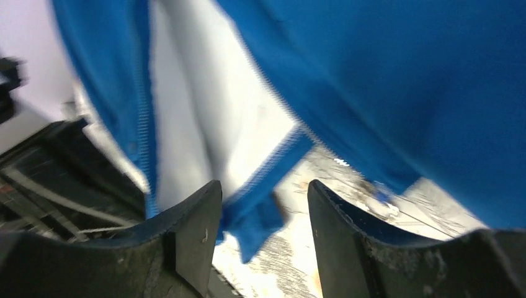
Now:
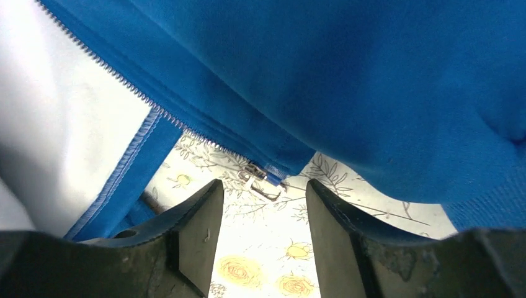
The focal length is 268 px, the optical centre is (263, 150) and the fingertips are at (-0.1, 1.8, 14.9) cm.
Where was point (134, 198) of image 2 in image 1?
[265, 192]
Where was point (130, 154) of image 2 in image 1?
[276, 157]
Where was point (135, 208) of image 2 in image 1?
[267, 202]
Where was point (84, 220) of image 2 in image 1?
[233, 200]
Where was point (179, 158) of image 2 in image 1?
[305, 168]
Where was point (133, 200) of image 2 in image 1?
[264, 193]
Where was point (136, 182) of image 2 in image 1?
[272, 179]
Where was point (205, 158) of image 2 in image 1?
[327, 171]
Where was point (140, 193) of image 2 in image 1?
[270, 190]
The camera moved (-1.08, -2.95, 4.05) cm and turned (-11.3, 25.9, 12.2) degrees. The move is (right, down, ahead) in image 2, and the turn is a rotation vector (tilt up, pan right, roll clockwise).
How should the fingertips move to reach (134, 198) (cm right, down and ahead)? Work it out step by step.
Match in image 1: (265, 192)
Lens distortion: small
Without the rotation = (265, 192) rotated by (11.3, -25.9, -12.2) degrees = (141, 152)
Disparity in y = 152 − 198 = -46 px
Pixels from centre = 152 − 150 = 2 px
Depth = (focal length × move down − pixels from centre × move ahead) / disparity = (268 × (-2.95) − 2 × 4.05) / (-46) = (-790.6 − 8.1) / (-46) = -798.7 / (-46) = 17.4 cm
Right of the camera = (x − centre x) × depth / focal length = (134 − 263) × 17.4 / 268 = -8.4 cm
Down from the camera = (y − centre y) × depth / focal length = (198 − 150) × 17.4 / 268 = 3.1 cm
From the fingertips = (right, down, depth) − fingertips = (-8.4, 3.1, 17.4) − (-0.1, 1.8, 14.9) = (-8.3, 1.3, 2.5) cm
Between the fingers? no
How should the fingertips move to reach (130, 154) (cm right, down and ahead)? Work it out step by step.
Match in image 1: (276, 157)
Lens distortion: small
Without the rotation = (276, 157) rotated by (11.3, -25.9, -12.2) degrees = (144, 112)
Disparity in y = 112 − 154 = -42 px
Pixels from centre = 112 − 150 = -38 px
Depth = (focal length × move down − pixels from centre × move ahead) / disparity = (268 × (-2.95) − (-38) × 4.05) / (-42) = (-790.6 − (-153.9)) / (-42) = -636.7 / (-42) = 15.2 cm
Right of the camera = (x − centre x) × depth / focal length = (130 − 263) × 15.2 / 268 = -7.5 cm
Down from the camera = (y − centre y) × depth / focal length = (154 − 150) × 15.2 / 268 = 0.2 cm
From the fingertips = (right, down, depth) − fingertips = (-7.5, 0.2, 15.2) − (-0.1, 1.8, 14.9) = (-7.4, -1.6, 0.3) cm
Between the fingers? no
